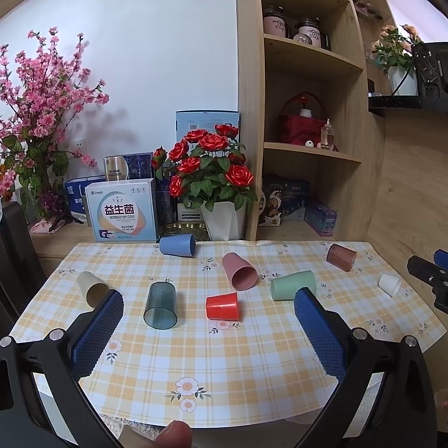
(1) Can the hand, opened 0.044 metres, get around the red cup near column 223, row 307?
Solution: No
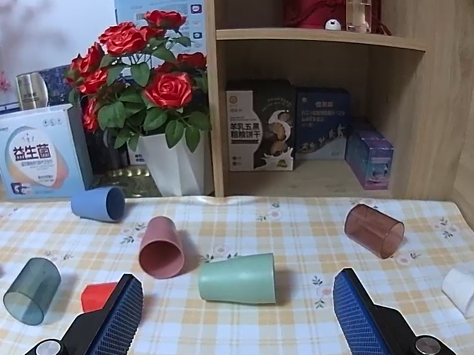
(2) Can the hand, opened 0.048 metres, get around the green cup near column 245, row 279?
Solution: No
